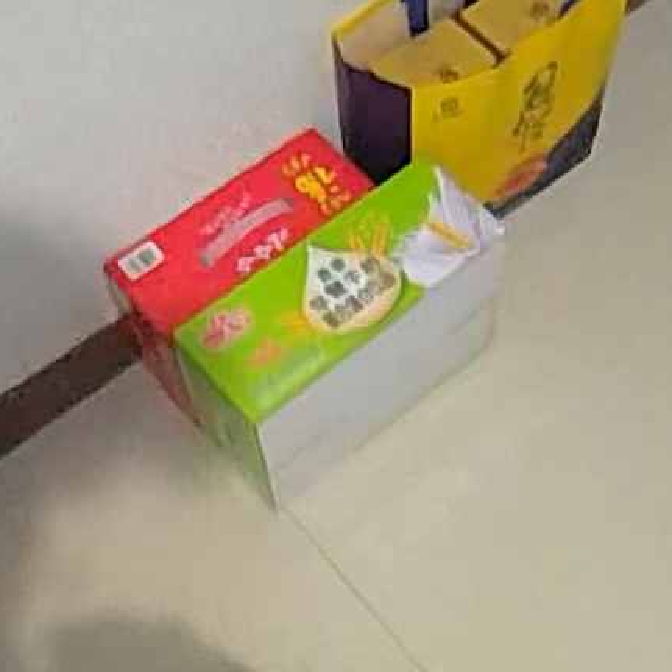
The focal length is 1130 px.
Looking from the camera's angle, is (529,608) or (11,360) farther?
(529,608)

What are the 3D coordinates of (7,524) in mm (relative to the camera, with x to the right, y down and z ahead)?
(-367, 211, 1263)

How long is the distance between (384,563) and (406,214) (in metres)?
0.39

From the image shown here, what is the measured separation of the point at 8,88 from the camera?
0.93 meters

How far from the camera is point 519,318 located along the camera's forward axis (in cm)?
141.9

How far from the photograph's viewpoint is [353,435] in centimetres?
126.6

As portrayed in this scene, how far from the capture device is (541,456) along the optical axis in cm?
135.3

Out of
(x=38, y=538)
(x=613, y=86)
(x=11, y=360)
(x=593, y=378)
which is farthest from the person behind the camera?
(x=613, y=86)

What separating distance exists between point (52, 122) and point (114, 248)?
19.2 cm

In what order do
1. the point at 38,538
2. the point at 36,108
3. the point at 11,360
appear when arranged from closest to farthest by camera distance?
the point at 36,108
the point at 11,360
the point at 38,538

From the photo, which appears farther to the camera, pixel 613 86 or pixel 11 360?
pixel 613 86

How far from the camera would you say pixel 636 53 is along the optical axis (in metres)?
1.60

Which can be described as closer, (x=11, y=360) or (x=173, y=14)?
(x=173, y=14)

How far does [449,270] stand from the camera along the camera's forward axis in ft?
3.57

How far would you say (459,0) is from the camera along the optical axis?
1265 millimetres

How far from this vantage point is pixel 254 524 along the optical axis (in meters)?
1.25

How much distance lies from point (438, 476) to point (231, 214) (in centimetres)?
39.2

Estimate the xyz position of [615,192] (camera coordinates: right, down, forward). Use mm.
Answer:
(382, -197, 1535)

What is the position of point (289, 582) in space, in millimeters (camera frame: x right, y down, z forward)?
(-51, 268, 1225)

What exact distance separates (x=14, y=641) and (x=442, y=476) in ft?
1.65

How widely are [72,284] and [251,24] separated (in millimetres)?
315

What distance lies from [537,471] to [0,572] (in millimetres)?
623

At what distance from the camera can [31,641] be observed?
119.5 centimetres
